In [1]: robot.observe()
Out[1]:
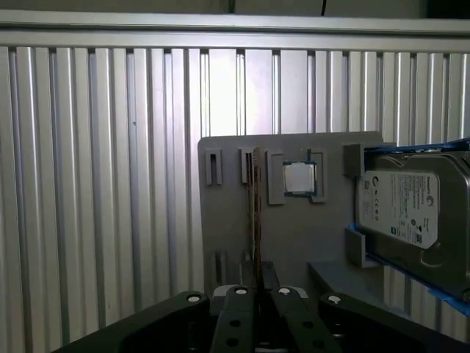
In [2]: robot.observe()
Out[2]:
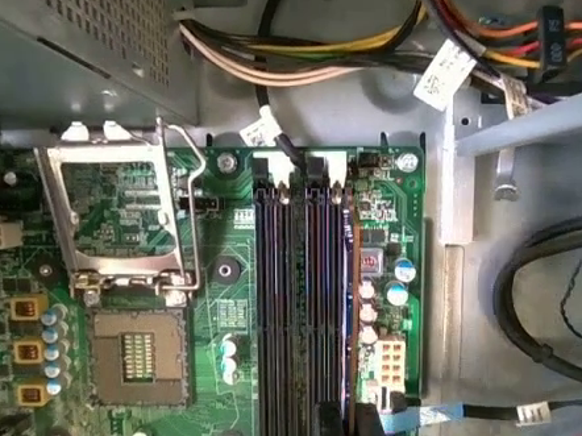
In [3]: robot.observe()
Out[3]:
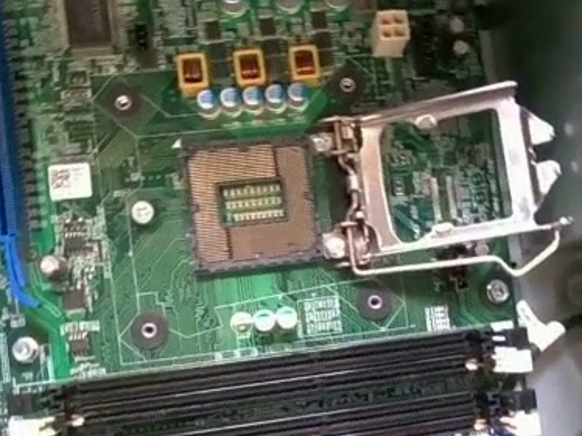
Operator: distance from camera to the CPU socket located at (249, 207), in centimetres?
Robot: The depth is 20.4 centimeters.
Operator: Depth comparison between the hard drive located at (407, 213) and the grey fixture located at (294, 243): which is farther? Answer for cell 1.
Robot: The grey fixture.
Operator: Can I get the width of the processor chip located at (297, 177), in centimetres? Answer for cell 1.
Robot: Looks like 3.3 centimeters.
